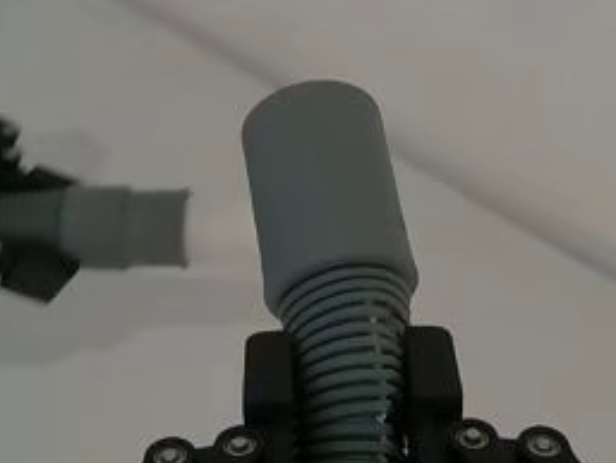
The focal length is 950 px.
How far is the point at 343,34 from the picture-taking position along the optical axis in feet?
1.815

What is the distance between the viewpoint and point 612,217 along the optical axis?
46.8cm

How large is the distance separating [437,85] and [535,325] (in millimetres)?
142

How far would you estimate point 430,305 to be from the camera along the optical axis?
0.465m

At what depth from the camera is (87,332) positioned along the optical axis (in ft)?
1.474

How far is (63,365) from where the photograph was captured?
17.12 inches

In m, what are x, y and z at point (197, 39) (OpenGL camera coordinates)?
(-0.074, 0.128, -0.635)

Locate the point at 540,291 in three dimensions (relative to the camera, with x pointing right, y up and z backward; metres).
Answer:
(0.116, -0.030, -0.470)

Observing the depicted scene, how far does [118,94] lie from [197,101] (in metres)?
0.050

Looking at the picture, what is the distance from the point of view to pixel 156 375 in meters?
0.432

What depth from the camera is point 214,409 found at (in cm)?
41.9

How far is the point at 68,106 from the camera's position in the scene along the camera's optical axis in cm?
57.6

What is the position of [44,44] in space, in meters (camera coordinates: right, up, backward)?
(-0.174, 0.123, -0.627)

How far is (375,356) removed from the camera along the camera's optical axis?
0.172 metres
